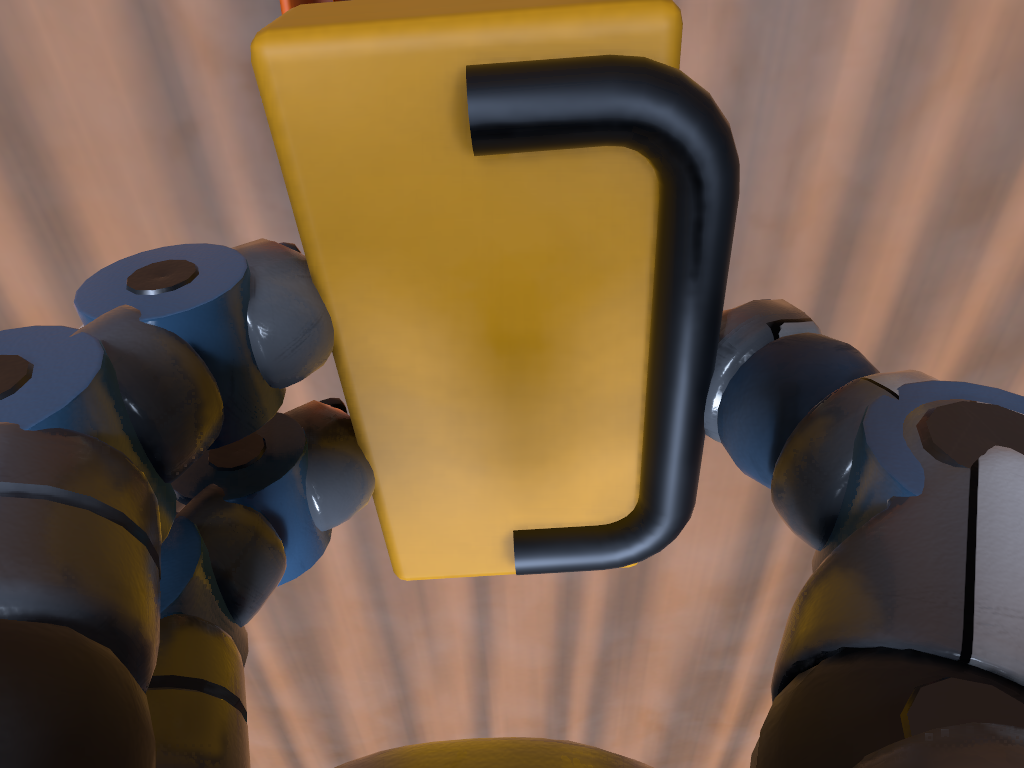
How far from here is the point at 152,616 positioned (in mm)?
60

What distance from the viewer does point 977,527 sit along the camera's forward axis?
65 millimetres

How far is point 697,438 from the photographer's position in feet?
0.35

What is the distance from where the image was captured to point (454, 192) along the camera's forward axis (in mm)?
86

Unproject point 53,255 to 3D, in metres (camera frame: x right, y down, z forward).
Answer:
(-0.177, -0.050, 0.261)

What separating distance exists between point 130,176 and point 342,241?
0.20m

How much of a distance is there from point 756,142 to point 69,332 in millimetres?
233

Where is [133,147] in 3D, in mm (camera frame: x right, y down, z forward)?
(-133, -83, 238)

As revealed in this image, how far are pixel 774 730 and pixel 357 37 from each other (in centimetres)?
8.2

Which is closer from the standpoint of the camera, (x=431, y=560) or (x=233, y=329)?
(x=233, y=329)

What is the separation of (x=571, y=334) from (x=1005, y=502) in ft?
0.18

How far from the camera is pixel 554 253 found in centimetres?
9.1

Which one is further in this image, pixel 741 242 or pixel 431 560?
pixel 741 242

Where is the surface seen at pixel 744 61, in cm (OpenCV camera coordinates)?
(7.9, -10.9, 22.8)

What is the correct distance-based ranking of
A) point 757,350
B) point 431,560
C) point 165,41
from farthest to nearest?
1. point 165,41
2. point 431,560
3. point 757,350

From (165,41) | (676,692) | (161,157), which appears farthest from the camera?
(676,692)

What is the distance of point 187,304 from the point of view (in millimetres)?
82

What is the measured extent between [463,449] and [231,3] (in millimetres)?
183

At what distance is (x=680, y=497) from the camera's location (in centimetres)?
11.4

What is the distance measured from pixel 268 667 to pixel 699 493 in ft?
0.97

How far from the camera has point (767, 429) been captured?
0.305ft

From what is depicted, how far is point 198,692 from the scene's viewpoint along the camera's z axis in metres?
0.08

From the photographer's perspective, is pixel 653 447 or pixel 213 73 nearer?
pixel 653 447
